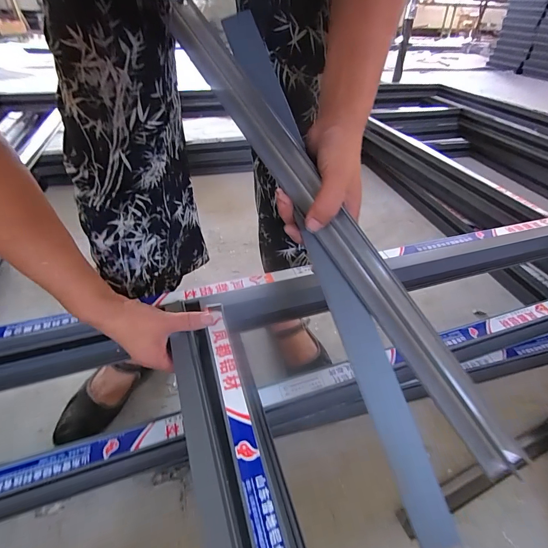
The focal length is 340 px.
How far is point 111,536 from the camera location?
500 millimetres

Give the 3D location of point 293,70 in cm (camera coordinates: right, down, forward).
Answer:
(2.6, -27.0, 43.7)

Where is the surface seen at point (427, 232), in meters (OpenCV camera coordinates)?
(0.544, -0.145, 1.163)

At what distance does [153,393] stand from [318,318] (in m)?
0.387

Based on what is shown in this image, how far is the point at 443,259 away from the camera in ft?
3.514

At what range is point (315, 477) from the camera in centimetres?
55.1

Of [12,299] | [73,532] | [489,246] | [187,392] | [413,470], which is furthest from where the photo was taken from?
[489,246]

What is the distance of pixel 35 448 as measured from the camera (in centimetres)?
61.4

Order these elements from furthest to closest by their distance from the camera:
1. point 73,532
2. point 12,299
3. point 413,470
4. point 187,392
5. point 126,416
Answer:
point 12,299
point 126,416
point 73,532
point 187,392
point 413,470

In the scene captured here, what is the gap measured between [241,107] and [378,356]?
289 mm

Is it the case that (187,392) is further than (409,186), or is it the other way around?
(409,186)

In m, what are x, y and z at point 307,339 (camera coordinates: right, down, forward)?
(0.070, 0.135, 0.703)

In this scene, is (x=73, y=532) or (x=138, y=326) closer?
(x=138, y=326)

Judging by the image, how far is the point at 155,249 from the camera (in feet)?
1.841

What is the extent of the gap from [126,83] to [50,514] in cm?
60.5

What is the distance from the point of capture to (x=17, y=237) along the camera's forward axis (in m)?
0.319

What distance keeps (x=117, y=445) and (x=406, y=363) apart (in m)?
0.386

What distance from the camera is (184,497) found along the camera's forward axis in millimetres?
530

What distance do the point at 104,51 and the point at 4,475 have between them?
0.509 metres

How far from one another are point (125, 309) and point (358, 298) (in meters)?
0.257

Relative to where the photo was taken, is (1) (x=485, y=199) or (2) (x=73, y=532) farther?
(1) (x=485, y=199)

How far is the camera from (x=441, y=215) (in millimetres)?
1133

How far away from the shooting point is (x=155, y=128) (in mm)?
448
